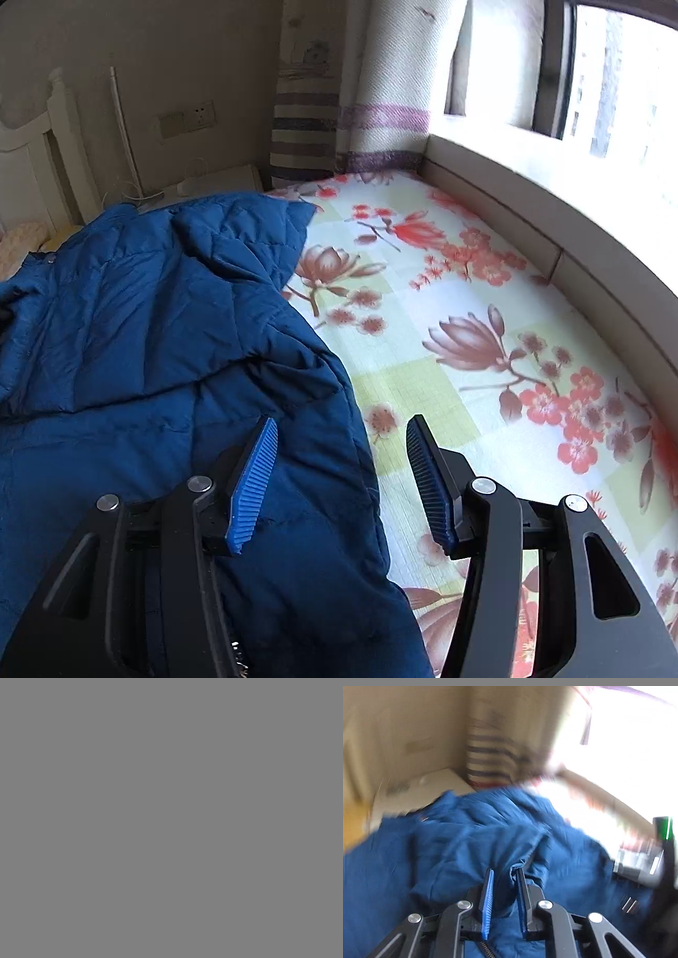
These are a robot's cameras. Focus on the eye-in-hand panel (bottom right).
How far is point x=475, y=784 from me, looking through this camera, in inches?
33.5 in
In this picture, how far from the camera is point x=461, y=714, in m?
0.848 m
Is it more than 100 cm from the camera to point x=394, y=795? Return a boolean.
false
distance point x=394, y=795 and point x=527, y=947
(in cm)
91.6 cm
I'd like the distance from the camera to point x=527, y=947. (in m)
0.153 m
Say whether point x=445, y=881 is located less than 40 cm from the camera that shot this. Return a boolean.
true
